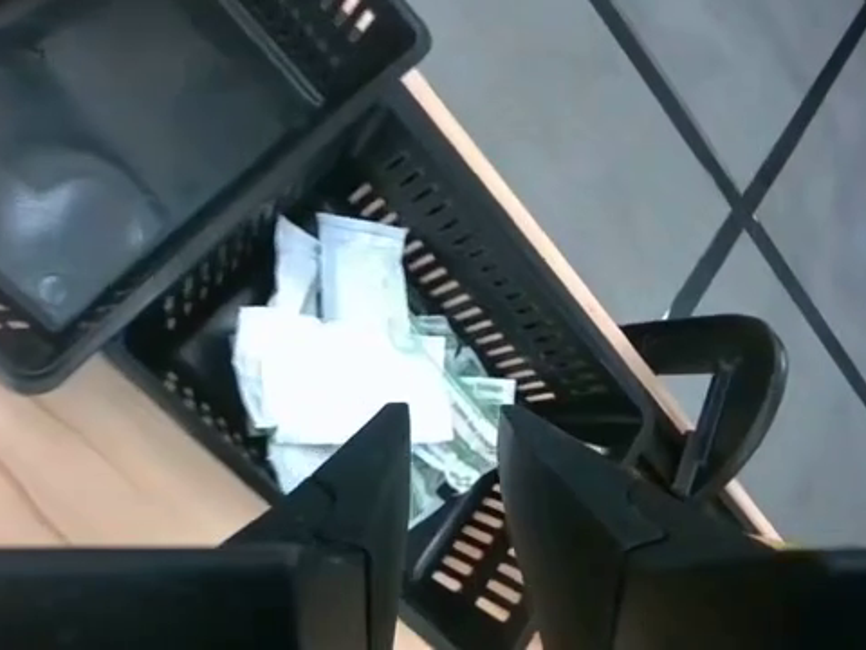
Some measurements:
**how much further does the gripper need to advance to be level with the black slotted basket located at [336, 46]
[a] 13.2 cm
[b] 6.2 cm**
[a]

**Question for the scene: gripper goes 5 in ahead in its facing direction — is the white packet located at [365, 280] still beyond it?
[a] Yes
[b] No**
[b]

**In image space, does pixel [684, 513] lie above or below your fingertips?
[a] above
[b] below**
[b]

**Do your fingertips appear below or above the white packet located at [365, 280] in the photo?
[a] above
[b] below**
[b]

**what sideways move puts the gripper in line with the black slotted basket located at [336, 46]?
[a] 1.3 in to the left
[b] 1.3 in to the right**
[a]

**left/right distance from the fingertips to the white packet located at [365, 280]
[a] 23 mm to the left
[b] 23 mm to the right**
[a]

